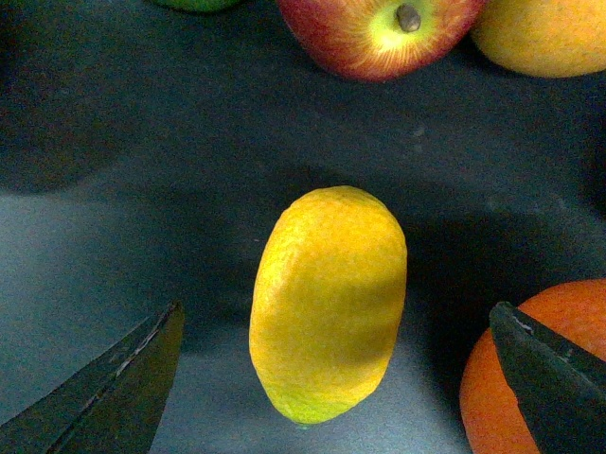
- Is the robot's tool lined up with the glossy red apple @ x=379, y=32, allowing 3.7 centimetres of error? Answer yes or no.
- No.
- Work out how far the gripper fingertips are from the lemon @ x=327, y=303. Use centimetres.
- Around 1.0 centimetres.
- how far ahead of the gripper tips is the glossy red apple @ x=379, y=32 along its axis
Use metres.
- Around 0.070 metres.
